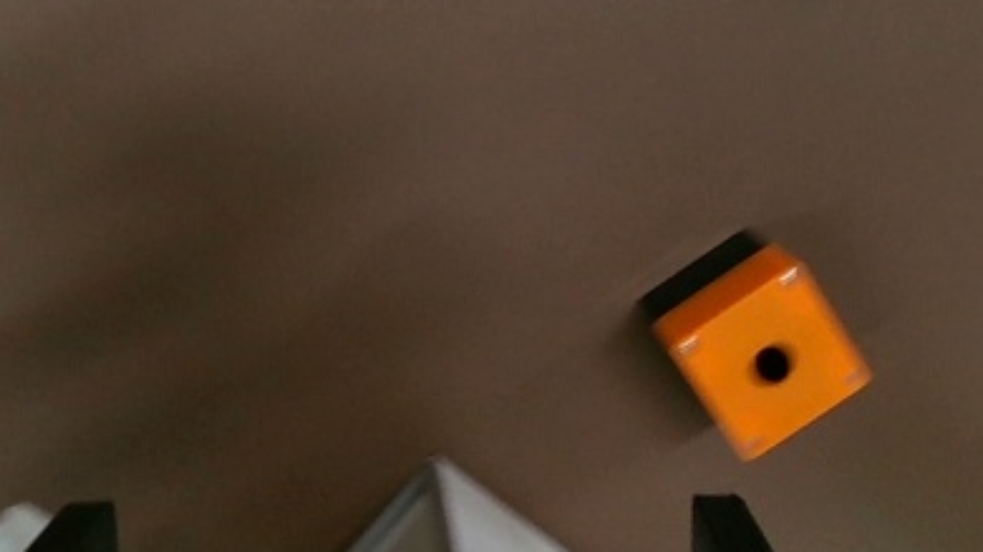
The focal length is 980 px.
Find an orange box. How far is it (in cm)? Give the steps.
Location: (747, 323)
Endpoints: (701, 257), (810, 421)
Span in pixels = √((810 - 701)² + (421 - 257)²) = 197 px
True span ≈ 9.8 cm
Distance from the camera = focal length × true span / span in pixels = 980 × 9.8 / 197 = 48.8 cm
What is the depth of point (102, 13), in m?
0.465
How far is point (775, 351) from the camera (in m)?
0.486
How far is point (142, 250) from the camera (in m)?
0.491
